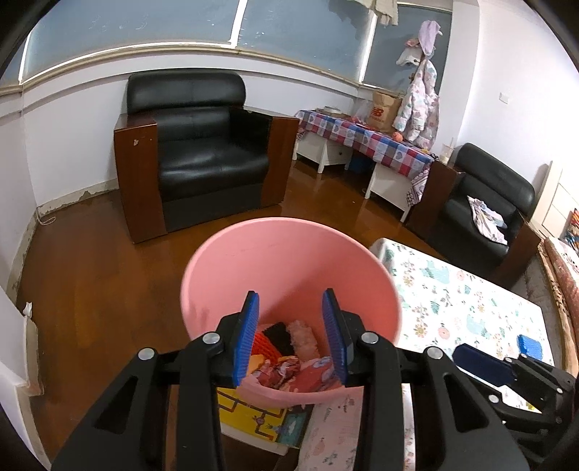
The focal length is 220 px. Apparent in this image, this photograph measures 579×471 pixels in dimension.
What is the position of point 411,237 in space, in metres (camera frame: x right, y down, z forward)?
(0.829, -0.011, 1.378)

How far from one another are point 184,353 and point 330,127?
1923mm

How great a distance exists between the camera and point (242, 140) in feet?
3.888

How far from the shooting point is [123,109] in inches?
36.15

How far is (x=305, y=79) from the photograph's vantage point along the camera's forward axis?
5.318ft

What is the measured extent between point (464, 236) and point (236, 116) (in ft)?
5.198

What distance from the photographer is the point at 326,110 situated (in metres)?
1.902

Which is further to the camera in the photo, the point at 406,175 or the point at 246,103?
the point at 246,103

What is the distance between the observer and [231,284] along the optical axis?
0.289m

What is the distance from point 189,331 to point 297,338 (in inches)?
9.85

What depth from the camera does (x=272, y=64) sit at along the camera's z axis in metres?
1.357

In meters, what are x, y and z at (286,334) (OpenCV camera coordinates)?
(-0.007, 0.172, 0.380)

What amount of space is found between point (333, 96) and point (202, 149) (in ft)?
5.455

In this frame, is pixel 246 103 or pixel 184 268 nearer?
pixel 184 268

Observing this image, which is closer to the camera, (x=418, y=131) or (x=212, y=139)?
(x=212, y=139)

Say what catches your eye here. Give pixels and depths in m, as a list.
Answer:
- pink bin [289,253]: 0.319 m
- yellow printed board [253,416]: 0.274 m
- checked side table [362,137]: 1.508 m
- black armchair [203,152]: 0.970 m

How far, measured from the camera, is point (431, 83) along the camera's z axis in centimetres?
119.1

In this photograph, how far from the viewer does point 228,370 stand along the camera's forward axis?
0.212 feet
